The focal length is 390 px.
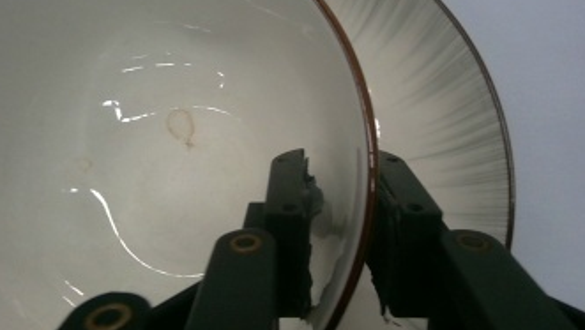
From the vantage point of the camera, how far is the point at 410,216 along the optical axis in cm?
7.0

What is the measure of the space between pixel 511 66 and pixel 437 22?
4.3cm

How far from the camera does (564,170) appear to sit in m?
0.130

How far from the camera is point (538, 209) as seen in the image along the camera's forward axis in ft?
0.423

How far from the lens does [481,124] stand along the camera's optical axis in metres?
0.111

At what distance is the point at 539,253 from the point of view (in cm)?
12.6

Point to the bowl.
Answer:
(103, 126)

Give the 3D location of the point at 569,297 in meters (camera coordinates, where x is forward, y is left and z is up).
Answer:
(0.123, -0.091, -0.043)

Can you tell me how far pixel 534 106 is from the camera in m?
0.135

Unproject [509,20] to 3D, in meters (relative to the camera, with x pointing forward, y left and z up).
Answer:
(0.142, -0.083, 0.055)

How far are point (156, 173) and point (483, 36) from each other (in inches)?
5.21

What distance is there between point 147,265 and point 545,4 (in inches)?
6.74

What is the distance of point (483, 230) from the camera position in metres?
0.107

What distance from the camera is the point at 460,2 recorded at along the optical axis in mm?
147

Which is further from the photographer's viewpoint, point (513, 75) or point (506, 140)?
point (513, 75)

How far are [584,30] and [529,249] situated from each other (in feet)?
0.274

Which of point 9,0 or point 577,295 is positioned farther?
point 577,295

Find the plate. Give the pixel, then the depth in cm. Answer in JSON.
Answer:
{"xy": [439, 108], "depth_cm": 12.2}
